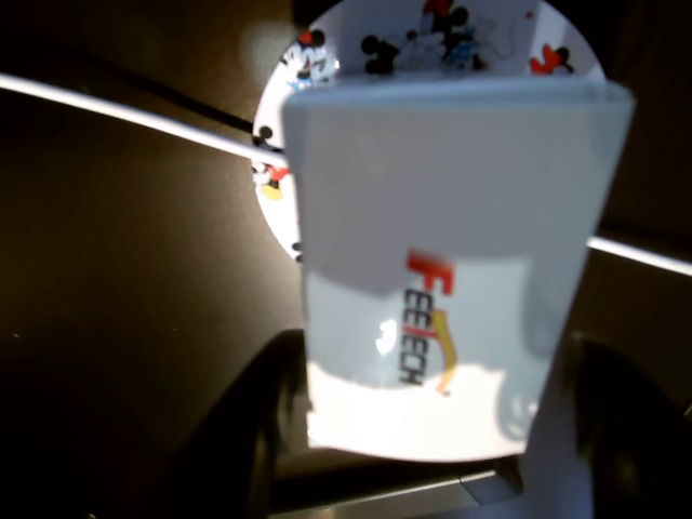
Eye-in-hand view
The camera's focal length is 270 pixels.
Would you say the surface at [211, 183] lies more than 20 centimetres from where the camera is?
no
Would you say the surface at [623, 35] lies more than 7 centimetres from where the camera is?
yes
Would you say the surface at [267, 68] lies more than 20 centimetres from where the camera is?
no
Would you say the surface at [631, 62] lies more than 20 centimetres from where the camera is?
no
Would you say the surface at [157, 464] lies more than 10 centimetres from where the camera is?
yes
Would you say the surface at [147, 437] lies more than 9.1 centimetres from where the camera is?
yes
